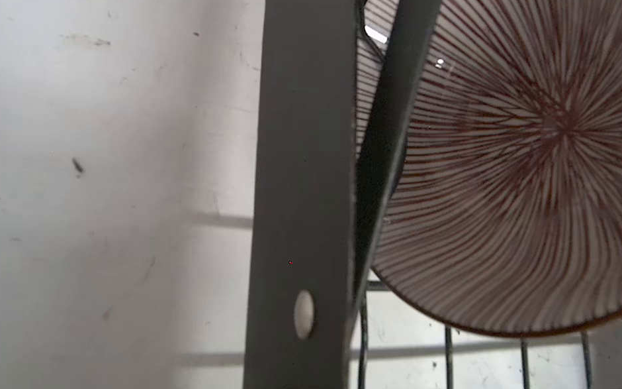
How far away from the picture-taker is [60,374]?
0.117m

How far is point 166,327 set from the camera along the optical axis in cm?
13.0

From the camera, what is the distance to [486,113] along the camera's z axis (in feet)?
0.486

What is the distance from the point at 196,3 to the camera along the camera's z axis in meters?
0.147

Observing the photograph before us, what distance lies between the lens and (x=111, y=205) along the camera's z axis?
0.127 meters

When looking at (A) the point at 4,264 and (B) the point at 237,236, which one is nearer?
(A) the point at 4,264

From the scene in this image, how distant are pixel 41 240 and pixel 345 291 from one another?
0.086 meters

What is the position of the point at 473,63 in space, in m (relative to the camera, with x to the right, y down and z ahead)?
(0.054, -0.041, 0.147)

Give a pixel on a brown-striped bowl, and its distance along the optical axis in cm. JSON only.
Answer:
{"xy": [577, 100], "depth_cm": 13.1}

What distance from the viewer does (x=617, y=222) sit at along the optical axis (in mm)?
110

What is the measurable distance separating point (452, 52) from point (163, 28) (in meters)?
0.096

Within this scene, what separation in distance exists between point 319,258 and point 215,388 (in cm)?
7.0

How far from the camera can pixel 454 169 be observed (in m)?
0.149

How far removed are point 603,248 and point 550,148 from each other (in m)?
0.038

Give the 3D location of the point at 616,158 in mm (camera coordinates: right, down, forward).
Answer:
(80, -9, 119)

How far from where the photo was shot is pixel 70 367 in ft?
0.387

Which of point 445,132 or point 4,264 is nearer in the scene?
point 4,264
